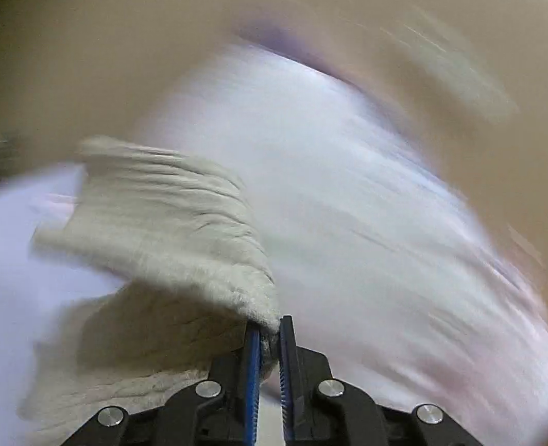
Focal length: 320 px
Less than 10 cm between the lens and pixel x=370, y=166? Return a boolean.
False

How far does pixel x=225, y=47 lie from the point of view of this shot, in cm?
~39.3 cm.

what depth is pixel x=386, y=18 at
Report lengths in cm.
~37.3 cm.

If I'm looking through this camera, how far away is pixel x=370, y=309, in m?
~0.319 m.

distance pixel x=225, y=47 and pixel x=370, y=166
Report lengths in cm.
~25.9 cm.

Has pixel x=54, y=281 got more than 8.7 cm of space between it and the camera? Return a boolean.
True

